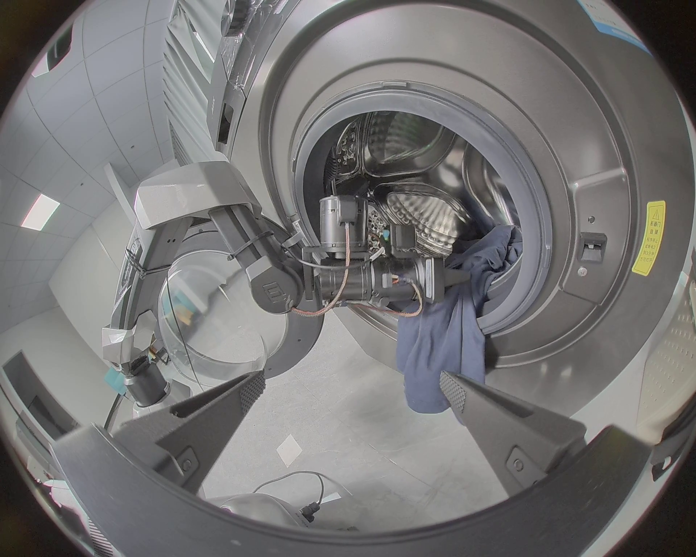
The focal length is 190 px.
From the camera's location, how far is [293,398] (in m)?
0.649

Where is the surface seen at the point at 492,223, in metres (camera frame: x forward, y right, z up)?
(0.343, 0.316, 0.120)

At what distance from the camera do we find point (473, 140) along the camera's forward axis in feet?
0.293

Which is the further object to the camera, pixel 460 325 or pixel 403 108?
pixel 460 325

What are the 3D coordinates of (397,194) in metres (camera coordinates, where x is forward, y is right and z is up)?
(0.496, 0.138, 0.235)

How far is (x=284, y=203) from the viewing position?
318 millimetres

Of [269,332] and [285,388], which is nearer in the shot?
[269,332]

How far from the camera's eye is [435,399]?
215 mm

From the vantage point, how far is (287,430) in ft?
1.772

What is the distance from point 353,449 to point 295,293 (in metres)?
0.516

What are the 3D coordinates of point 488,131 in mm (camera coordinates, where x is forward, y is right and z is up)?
(79, 85, 89)

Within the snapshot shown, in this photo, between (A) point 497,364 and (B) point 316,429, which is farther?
(B) point 316,429

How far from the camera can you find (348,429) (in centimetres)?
47.0

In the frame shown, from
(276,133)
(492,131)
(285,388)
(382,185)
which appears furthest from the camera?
(285,388)

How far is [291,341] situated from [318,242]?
0.245 m

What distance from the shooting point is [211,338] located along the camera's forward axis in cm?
37.6

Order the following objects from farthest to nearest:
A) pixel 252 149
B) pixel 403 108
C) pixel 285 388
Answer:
pixel 285 388 > pixel 252 149 > pixel 403 108

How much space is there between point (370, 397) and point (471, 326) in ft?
1.502

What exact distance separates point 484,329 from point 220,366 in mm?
555

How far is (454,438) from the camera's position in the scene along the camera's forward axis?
326 millimetres

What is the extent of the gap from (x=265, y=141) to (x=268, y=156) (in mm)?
26

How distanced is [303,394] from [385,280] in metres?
0.664

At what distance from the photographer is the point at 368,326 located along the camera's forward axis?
17.07 inches
